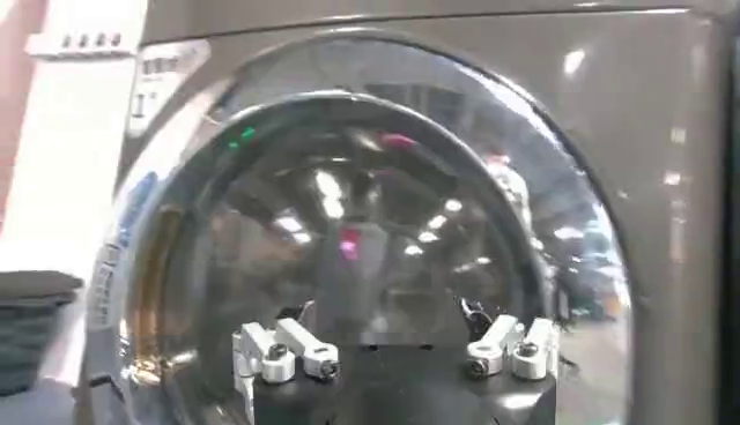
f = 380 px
Prompt: What's the z-distance of the spot at (304, 229) from the camera in millimeters? Answer in JSON.
Response: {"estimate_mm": 381}

Prompt: How much distance separates the camera from the door at (347, 218) in millimeters? Answer in JSON.
Response: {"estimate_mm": 361}

Prompt: 500 mm: is the spot at (623, 351) farther than that from the camera? Answer in JSON.
Response: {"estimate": false}

